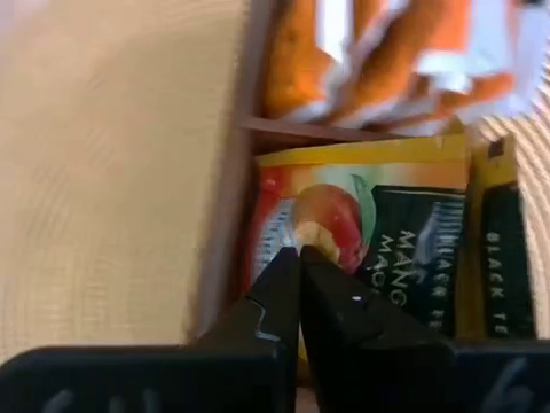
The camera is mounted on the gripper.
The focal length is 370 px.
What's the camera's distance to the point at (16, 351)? 6.2 in
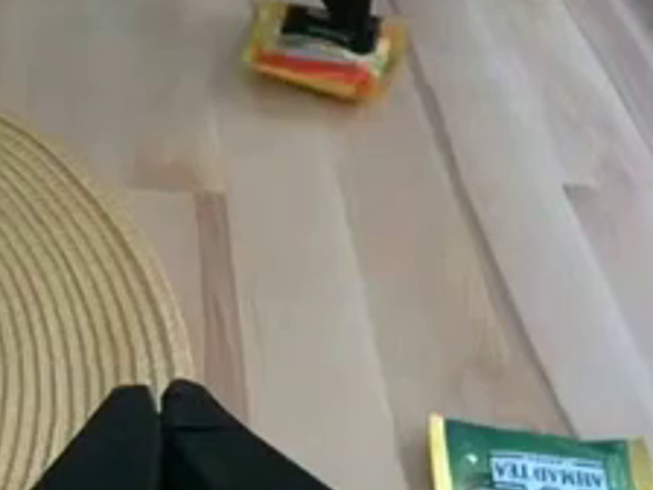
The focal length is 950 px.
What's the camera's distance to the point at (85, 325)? 11.7 in
